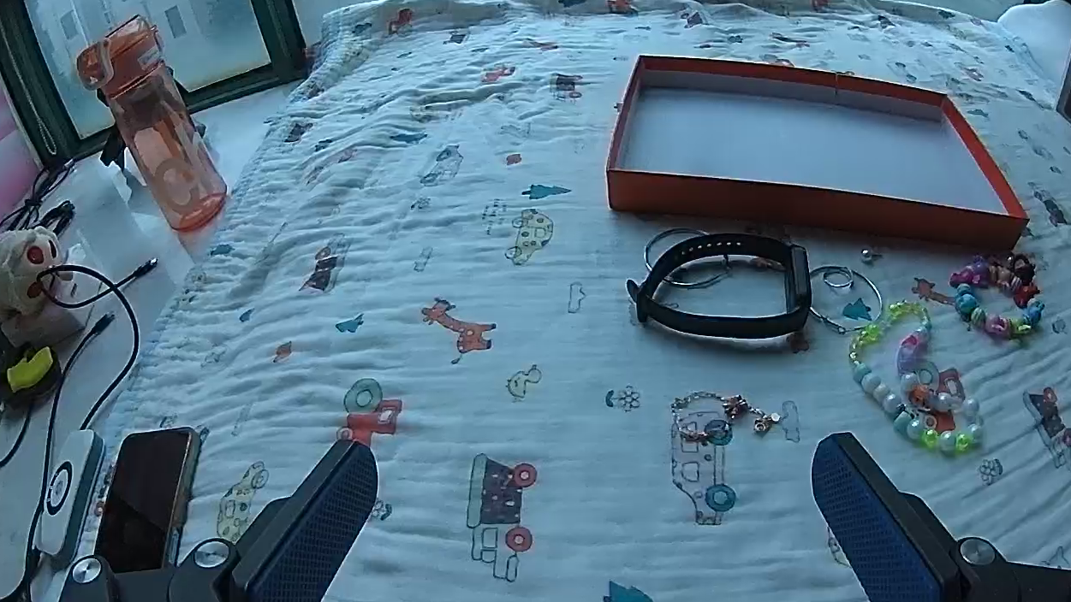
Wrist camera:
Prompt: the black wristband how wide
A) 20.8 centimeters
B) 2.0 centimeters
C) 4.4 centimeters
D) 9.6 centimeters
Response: D

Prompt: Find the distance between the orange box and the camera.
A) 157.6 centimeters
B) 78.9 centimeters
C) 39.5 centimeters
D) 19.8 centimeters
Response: C

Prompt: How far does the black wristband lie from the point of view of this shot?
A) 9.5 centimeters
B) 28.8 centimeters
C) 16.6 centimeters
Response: B

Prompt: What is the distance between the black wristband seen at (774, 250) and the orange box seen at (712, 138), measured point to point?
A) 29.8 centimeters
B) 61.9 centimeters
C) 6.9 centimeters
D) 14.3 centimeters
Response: D

